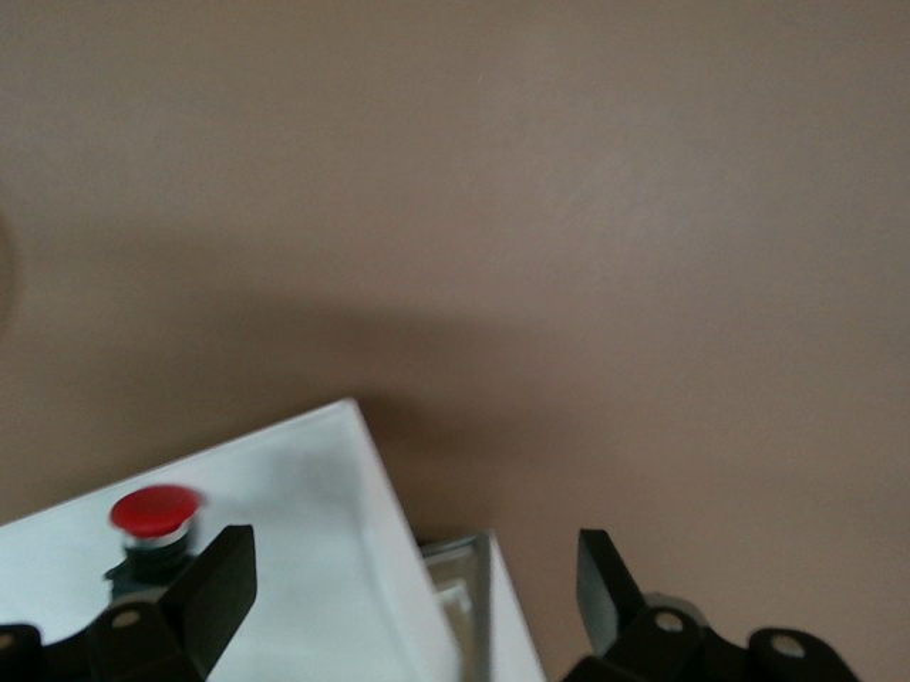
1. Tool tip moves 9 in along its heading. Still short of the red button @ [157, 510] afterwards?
no
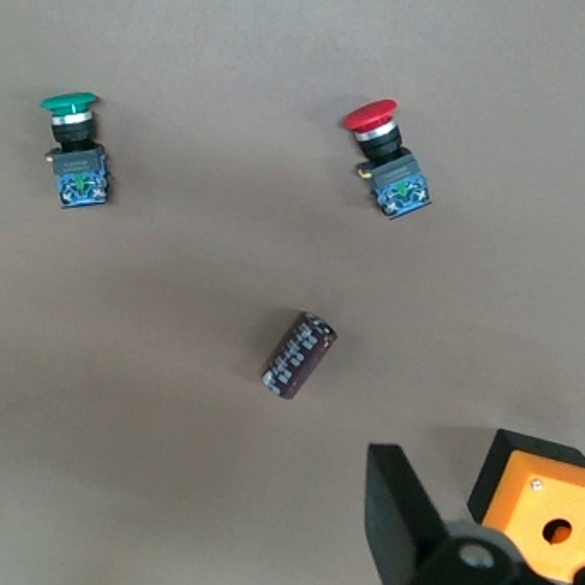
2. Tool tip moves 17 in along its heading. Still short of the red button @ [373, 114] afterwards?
no
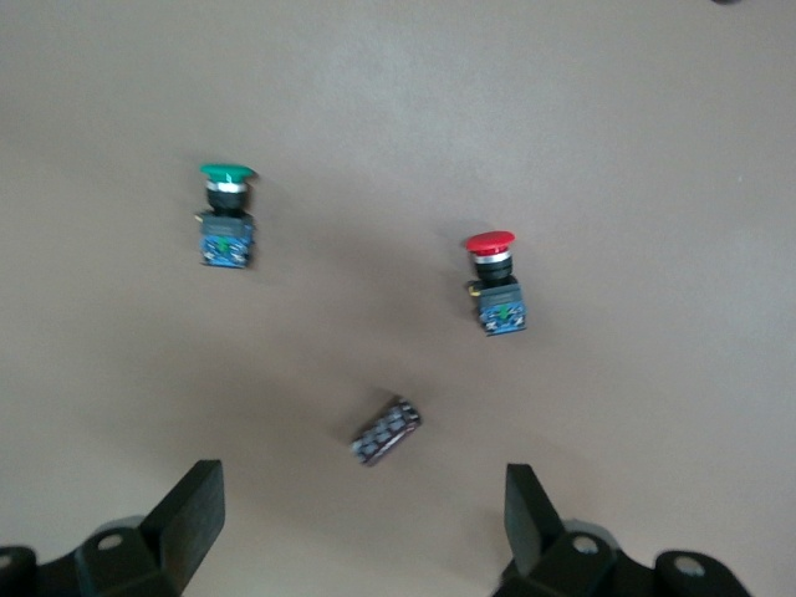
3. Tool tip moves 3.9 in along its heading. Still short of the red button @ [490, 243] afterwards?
yes
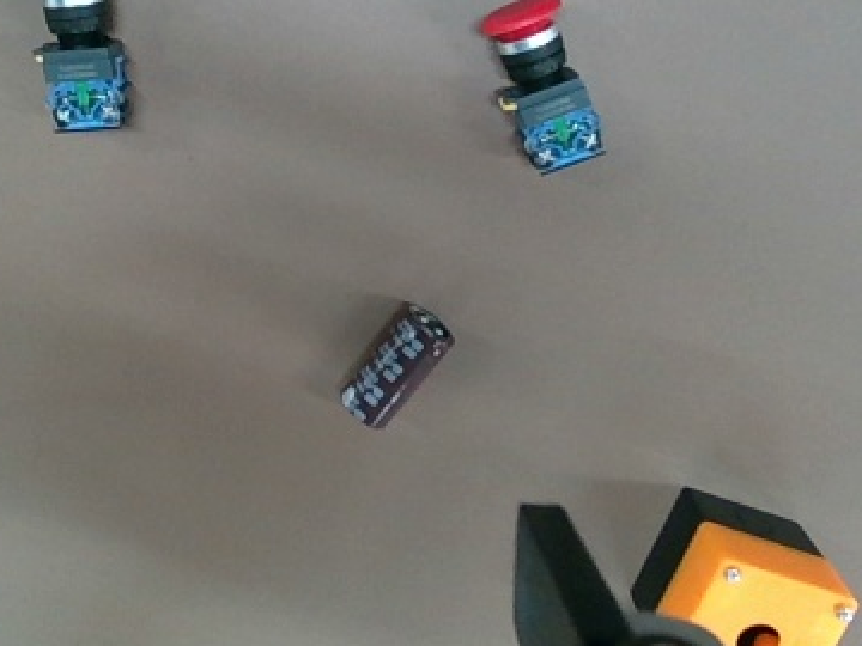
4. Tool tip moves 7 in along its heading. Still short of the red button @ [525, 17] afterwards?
yes
